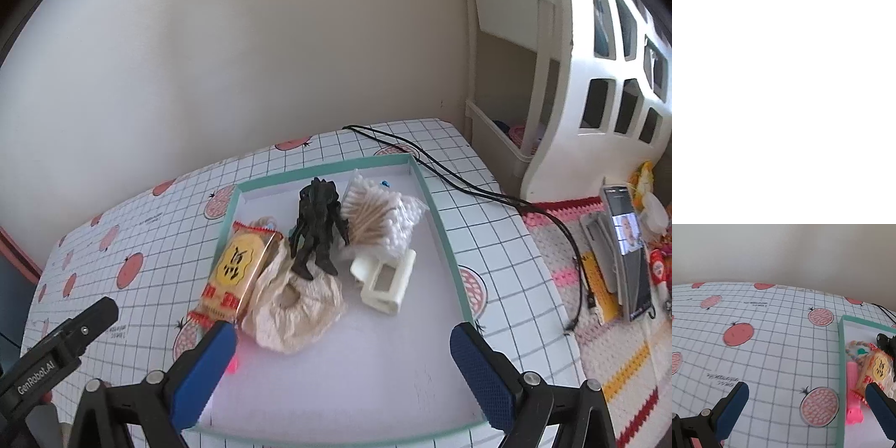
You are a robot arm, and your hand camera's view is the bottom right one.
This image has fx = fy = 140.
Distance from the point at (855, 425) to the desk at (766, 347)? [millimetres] 216 millimetres
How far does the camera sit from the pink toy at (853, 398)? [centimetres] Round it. 17 centimetres
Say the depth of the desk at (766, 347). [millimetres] 268 millimetres
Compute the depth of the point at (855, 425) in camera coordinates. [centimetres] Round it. 16 centimetres
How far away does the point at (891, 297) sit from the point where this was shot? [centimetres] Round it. 41 centimetres
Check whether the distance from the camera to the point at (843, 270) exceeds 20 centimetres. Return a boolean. true
